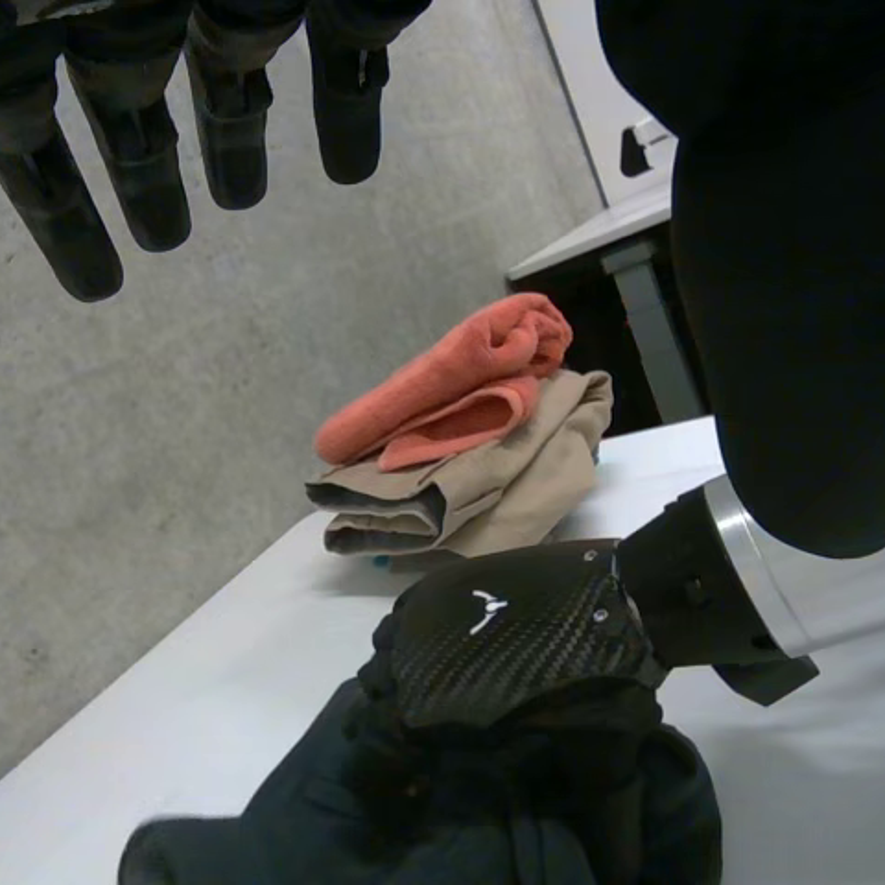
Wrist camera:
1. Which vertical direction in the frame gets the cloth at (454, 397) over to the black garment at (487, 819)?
down
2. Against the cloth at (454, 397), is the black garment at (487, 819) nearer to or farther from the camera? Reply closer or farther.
closer
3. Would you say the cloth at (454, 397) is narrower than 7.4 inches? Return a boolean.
true
